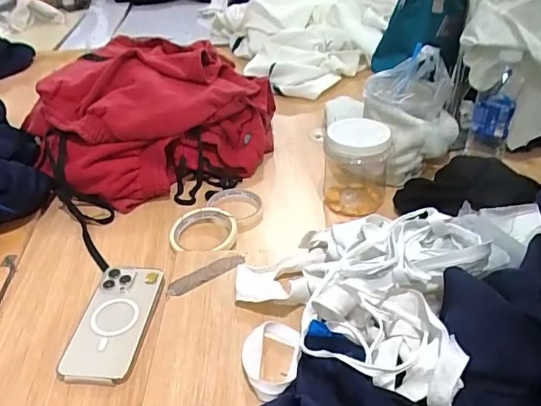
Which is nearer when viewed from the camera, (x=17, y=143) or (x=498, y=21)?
(x=498, y=21)

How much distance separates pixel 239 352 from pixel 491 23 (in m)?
0.588

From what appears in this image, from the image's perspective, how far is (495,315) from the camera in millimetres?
387

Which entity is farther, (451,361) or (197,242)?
(197,242)

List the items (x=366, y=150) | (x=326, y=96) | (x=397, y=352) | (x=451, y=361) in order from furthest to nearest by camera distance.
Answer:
(x=326, y=96) > (x=366, y=150) > (x=397, y=352) > (x=451, y=361)

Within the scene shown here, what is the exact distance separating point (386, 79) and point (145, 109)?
38.8 centimetres

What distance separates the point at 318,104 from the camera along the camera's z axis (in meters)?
1.053

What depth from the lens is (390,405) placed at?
1.235ft

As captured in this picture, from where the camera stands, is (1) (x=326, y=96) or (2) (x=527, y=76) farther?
(1) (x=326, y=96)

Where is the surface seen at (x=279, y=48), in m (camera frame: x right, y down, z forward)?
(0.023, -0.375, 1.147)

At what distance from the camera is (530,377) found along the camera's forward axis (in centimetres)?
36.2

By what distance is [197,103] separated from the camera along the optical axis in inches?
30.17

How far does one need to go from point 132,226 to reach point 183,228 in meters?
0.092

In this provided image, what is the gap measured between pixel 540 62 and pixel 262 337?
0.561 meters

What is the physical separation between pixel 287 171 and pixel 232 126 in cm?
12.2

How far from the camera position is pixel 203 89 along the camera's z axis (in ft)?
2.622

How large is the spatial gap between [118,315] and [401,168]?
47.1 centimetres

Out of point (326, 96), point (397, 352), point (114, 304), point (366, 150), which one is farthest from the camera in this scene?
point (326, 96)

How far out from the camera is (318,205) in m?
0.777

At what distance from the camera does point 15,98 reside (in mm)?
1176

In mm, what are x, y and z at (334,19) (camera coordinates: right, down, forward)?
(174, -497, 1281)

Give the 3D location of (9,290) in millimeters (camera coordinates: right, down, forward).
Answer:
(-333, 111, 604)

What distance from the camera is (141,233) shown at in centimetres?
71.6
